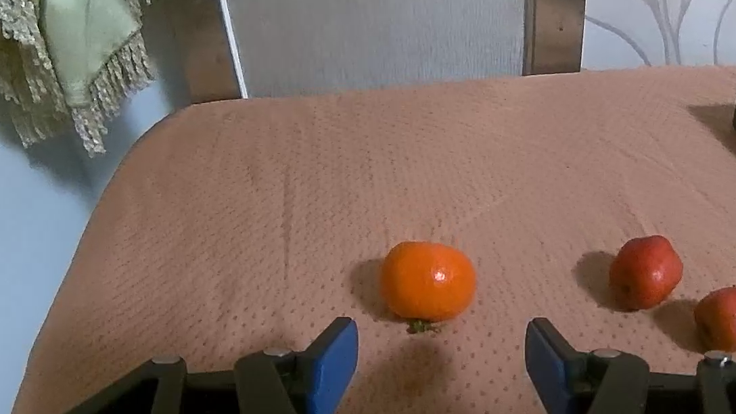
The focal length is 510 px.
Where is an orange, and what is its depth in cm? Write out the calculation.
Position in the image: (427, 279)
Opposite edges: (380, 281), (475, 281)
Apparent size = 475 − 380 = 95 px
Physical size ≈ 4.1 cm
Depth = focal length × physical size / apparent size = 510 × 4.1 / 95 = 22.0 cm
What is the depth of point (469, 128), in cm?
36.2
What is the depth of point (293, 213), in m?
0.295
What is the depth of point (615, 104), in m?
0.388
